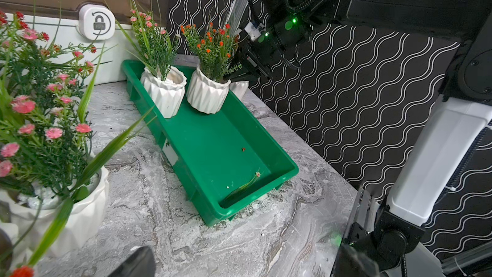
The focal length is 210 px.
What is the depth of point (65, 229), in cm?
20.2
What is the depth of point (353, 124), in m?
0.659
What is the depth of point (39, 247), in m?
0.141
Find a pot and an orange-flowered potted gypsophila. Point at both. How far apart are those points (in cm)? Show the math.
Pot: pixel (208, 93), depth: about 47.6 cm
Orange-flowered potted gypsophila: pixel (214, 45), depth: about 44.5 cm
Gap in the image plane: about 9.0 cm
Depth gap = 47.6 - 44.5 = 3.1 cm
Distance = sqrt(gap in the image plane^2 + depth gap^2) = sqrt(9.0^2 + 3.1^2) = 9.5 cm
